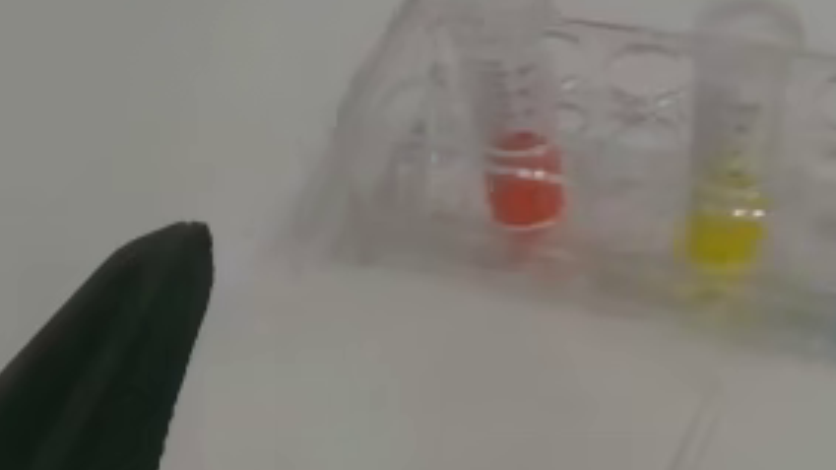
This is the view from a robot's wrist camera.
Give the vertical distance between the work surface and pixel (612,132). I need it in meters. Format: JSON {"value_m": 0.043}
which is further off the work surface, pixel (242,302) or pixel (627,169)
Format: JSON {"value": "pixel (627,169)"}
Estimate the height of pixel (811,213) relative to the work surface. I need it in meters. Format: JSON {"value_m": 0.049}
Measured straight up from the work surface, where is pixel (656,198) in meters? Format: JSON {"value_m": 0.030}
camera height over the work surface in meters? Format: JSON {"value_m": 0.295}
